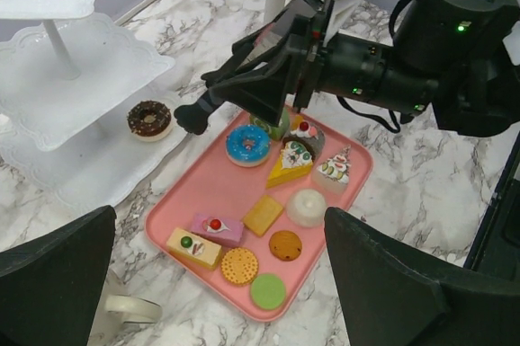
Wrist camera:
(1) From the camera's view, which of the two is not the rightmost: the beige mug seen at (119,309) or the blue donut seen at (246,141)?
Solution: The beige mug.
(2) If an object at the centre and the beige mug seen at (119,309) were listed from left to right, would the beige mug seen at (119,309) be listed after or before the centre object?
Solution: Before.
(3) Moving a pointer rightward across the image, is the small brown pastry seen at (151,121) reached after the yellow cake slice seen at (295,162)?
Solution: No.
(4) From the camera's point of view, which way should the gripper move to get away from the small brown pastry seen at (151,121), left or right?
Solution: Right.
